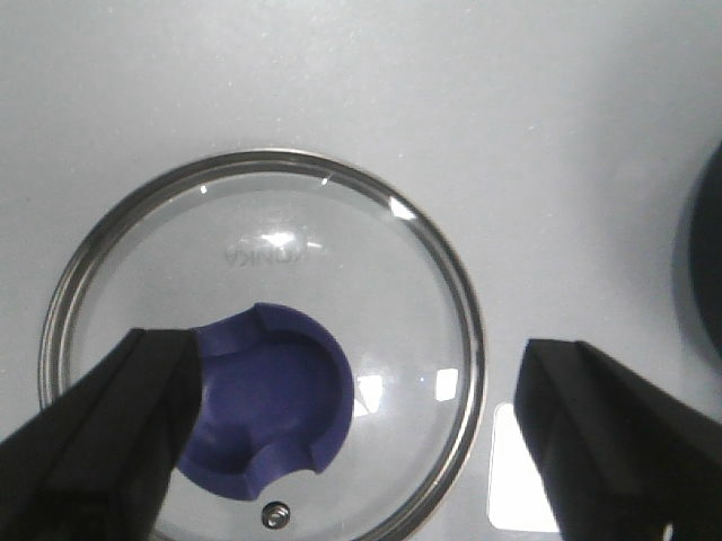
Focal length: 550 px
How much more depth does pixel (489, 32) have than pixel (208, 414) (centimeters)? Roughly is fine. Answer in a sentence.
The front-to-back separation from pixel (208, 414) back to pixel (489, 32) is 6cm.
How much more depth does pixel (457, 453) have than pixel (163, 398) (centimeters)? Roughly is fine. Answer in a sentence.
The front-to-back separation from pixel (163, 398) back to pixel (457, 453) is 14cm.
Work out how far pixel (565, 83) is from pixel (489, 32). Answer in centimeters. Roughly is fine. Answer in a sentence.
The actual distance between pixel (565, 83) and pixel (489, 32) is close to 4cm.
how far pixel (208, 414) from pixel (80, 240)
Answer in centimeters. Roughly is fine. Answer in a sentence.
Measured point to point, pixel (208, 414) and pixel (80, 240) are 10cm apart.
depth from camera for pixel (80, 240)
Answer in centimeters. Roughly is fine. Answer in a sentence.
The camera depth at pixel (80, 240) is 22cm.
